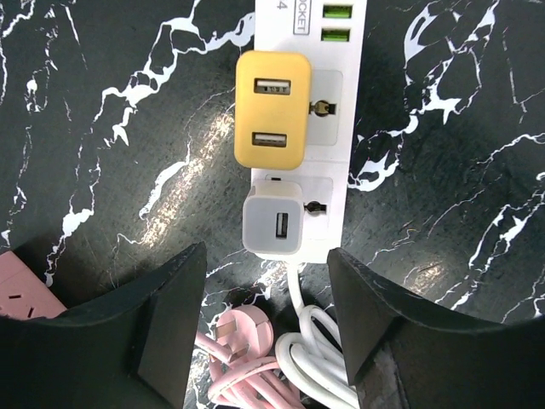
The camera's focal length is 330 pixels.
Question: How far does the white socket strip sit from the gripper fingertips (centimetres)?
Answer: 10.0 cm.

Question: What is the lateral distance, with direction, from the gripper tips to the yellow USB plug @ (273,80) (centimetres)?
Answer: 0.2 cm to the right.

Question: Give me the depth of the yellow USB plug. Use centimetres.
Answer: 11.3 cm.

